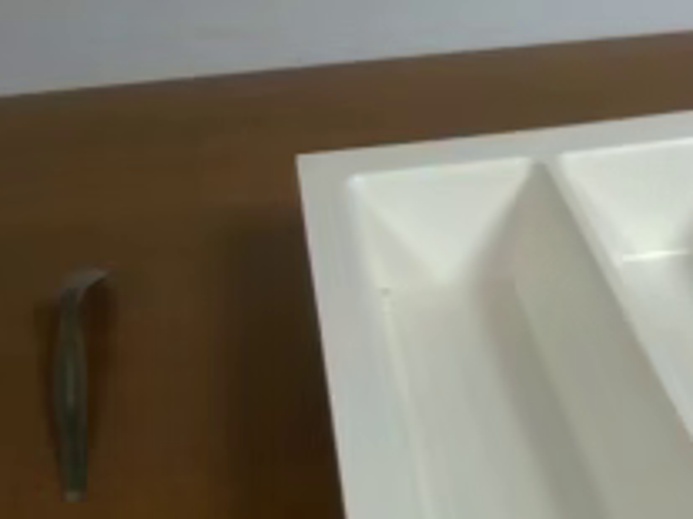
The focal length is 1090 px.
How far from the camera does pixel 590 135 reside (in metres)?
0.418

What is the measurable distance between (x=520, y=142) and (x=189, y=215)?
0.155 m

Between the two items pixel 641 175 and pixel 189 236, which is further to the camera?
pixel 189 236

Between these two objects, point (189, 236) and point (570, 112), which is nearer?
point (189, 236)

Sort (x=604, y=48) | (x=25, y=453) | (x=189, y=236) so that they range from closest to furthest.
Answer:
1. (x=25, y=453)
2. (x=189, y=236)
3. (x=604, y=48)

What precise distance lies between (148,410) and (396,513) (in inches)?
5.36

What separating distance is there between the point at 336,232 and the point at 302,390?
0.056 m

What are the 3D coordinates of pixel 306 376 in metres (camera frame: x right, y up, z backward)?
(-0.015, -0.042, -0.388)

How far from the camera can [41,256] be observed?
46.8 centimetres

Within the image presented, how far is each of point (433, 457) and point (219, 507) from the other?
2.83 inches

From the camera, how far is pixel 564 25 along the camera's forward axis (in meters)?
0.613

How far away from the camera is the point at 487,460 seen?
1.156 ft

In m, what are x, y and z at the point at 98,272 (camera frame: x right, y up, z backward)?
(-0.104, -0.006, -0.453)

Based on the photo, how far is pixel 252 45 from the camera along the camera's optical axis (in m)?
0.606

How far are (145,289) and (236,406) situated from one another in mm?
86

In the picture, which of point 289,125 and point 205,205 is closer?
point 205,205

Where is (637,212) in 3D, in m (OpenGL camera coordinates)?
(0.111, 0.018, -0.423)

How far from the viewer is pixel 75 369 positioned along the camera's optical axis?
400 millimetres

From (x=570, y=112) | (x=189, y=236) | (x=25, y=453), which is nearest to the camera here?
(x=25, y=453)

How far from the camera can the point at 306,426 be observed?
366 mm

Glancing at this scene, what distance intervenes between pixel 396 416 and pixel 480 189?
0.447 ft

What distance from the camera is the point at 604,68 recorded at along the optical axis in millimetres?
582

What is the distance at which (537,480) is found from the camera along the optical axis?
1.128 ft
